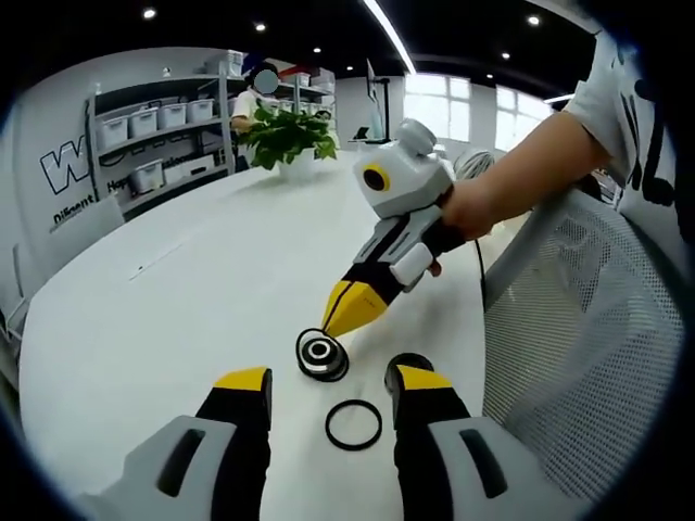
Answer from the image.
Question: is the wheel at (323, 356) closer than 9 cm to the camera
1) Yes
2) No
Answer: 2

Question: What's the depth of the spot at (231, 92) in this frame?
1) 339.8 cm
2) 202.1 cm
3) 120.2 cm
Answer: 2

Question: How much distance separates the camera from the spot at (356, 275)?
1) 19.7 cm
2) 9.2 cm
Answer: 1

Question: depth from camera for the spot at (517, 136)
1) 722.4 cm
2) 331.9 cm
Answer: 2

